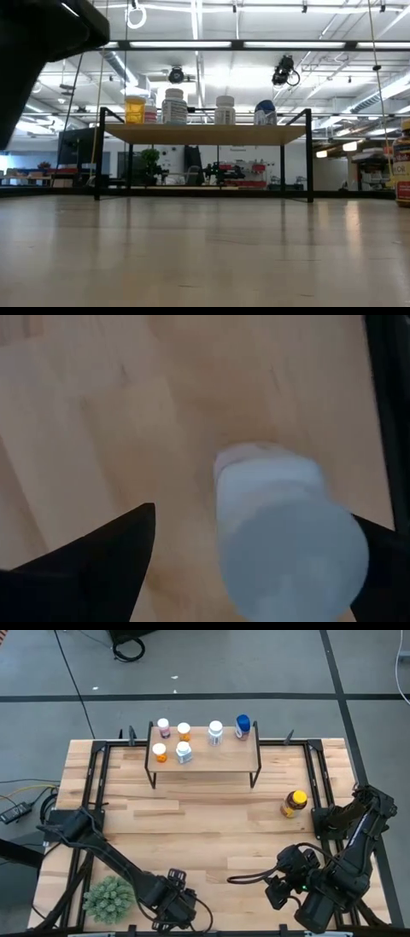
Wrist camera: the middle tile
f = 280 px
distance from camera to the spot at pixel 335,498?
160 mm

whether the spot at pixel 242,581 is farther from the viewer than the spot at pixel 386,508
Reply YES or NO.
NO

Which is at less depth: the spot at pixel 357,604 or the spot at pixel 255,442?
The spot at pixel 357,604

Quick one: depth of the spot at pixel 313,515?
74 mm

